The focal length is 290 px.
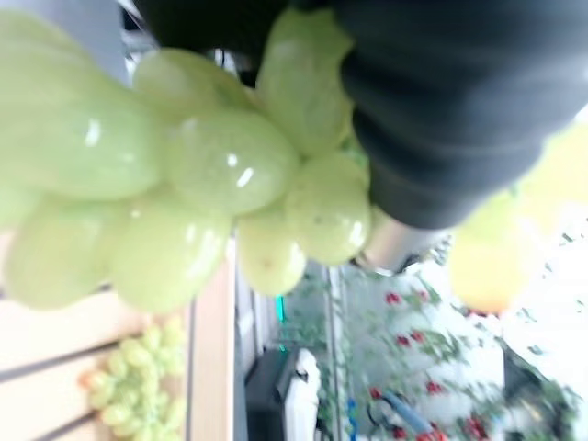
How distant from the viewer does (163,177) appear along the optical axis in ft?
0.238

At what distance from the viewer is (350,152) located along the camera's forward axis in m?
0.081

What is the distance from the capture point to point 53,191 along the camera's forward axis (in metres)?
0.066

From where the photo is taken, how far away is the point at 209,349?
16.75 inches

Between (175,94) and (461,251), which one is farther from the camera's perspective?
(461,251)

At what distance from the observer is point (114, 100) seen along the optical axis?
64 mm

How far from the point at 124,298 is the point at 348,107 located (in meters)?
0.077

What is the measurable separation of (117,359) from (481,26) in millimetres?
425

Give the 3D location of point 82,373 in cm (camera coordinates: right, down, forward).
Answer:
(-24.6, 15.5, 32.8)

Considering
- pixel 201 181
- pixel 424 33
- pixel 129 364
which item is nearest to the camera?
pixel 424 33

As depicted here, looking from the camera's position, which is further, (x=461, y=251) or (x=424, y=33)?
(x=461, y=251)

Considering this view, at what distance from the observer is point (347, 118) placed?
72mm

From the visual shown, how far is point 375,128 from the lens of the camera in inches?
2.44

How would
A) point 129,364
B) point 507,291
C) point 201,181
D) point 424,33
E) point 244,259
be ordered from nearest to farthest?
point 424,33, point 201,181, point 244,259, point 507,291, point 129,364

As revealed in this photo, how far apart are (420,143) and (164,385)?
439 mm

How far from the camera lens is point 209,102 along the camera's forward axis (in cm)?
7.7

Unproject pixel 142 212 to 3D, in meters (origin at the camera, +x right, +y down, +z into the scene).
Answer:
(-0.041, -0.006, 0.075)

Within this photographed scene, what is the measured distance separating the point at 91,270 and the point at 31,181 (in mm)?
25

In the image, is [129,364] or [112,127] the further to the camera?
[129,364]

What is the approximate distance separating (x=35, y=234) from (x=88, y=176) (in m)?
0.023

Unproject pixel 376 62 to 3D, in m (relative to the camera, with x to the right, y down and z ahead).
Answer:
(0.014, -0.032, 0.054)

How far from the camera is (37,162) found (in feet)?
0.195

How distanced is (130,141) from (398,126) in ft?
0.188
